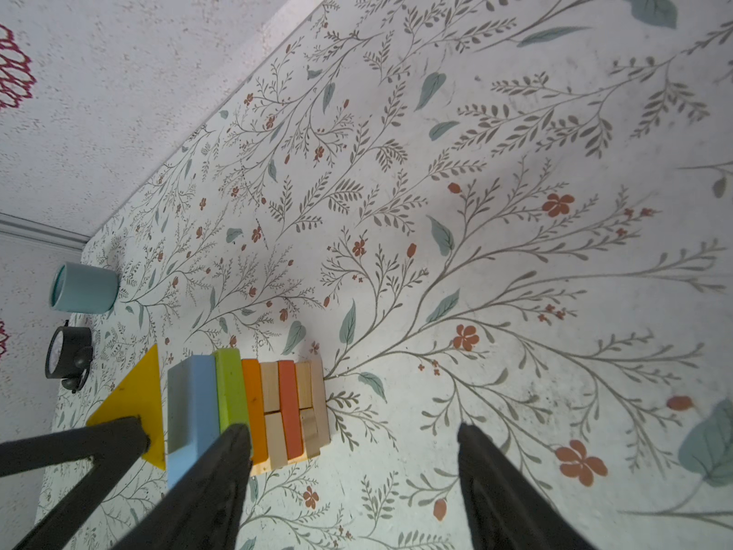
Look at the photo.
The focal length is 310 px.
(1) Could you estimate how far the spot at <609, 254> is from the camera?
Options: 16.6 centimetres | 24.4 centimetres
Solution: 16.6 centimetres
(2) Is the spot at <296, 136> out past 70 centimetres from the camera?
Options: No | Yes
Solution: No
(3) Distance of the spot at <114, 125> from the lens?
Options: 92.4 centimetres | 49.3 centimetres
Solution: 49.3 centimetres
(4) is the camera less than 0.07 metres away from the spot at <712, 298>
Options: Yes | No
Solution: No
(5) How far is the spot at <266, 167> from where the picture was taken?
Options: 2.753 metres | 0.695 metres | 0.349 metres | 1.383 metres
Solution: 0.349 metres
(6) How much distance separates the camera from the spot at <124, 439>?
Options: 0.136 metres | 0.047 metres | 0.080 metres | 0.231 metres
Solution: 0.136 metres
